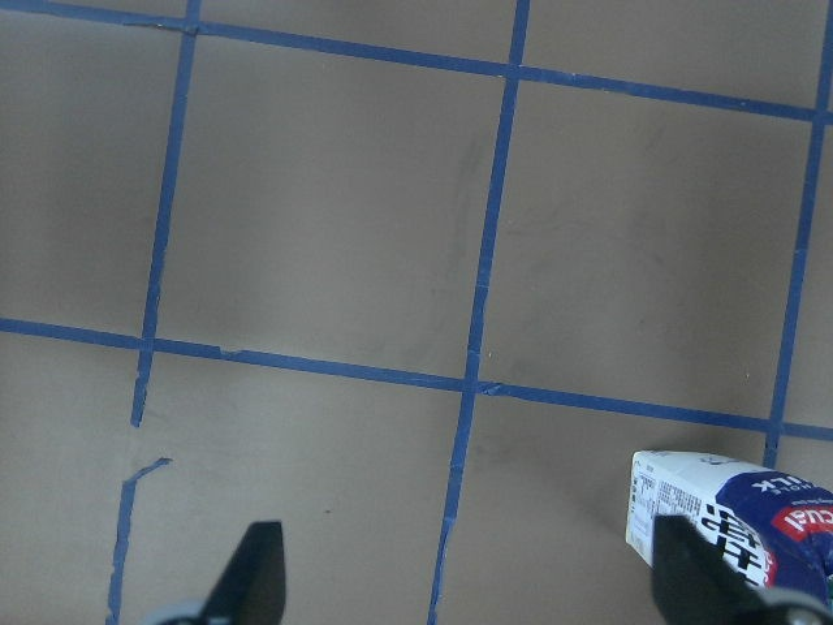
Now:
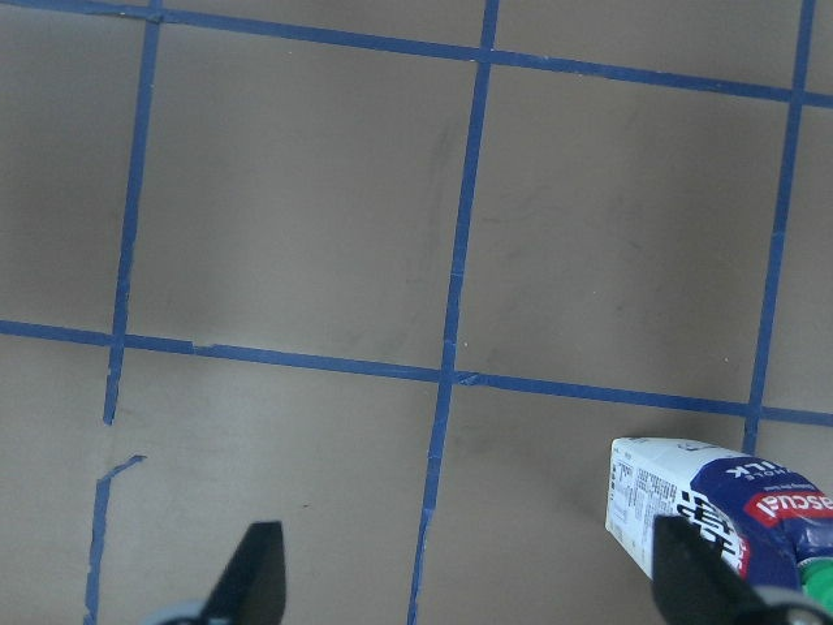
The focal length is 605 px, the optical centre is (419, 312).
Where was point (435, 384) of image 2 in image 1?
[458, 394]
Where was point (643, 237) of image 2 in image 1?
[667, 252]
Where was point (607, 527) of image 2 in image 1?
[627, 540]
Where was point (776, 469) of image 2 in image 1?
[802, 484]
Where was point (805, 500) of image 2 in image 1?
[830, 515]
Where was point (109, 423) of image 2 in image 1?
[137, 426]
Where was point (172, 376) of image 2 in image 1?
[199, 381]
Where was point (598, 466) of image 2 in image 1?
[618, 478]
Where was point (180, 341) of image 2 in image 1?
[208, 346]
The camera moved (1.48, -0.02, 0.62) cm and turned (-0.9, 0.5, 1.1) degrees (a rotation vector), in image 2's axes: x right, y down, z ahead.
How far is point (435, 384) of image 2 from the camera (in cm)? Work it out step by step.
Match in image 1: (458, 394)
Lens distortion: small
Corrected for the turn = (458, 394) rotated by (0.9, -0.5, -1.1) degrees = (454, 384)
Shift in x = 454 - 435 = 19 px
Pixels from centre = 454 - 419 = 35 px
Depth = (focal length · move right - pixels from centre · move ahead) / shift = (605 · 1.48 - 35 · 0.62) / 19 = (895.4 - 21.7) / 19 = 873.7 / 19 = 46.0 cm
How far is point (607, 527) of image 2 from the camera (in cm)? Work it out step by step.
Match in image 1: (627, 540)
Lens distortion: small
Corrected for the turn = (627, 540) rotated by (0.9, -0.5, -1.1) degrees = (624, 525)
Shift in x = 624 - 607 = 17 px
Pixels from centre = 624 - 419 = 205 px
Depth = (focal length · move right - pixels from centre · move ahead) / shift = (605 · 1.48 - 205 · 0.62) / 17 = (895.4 - 127.1) / 17 = 768.3 / 17 = 45.2 cm
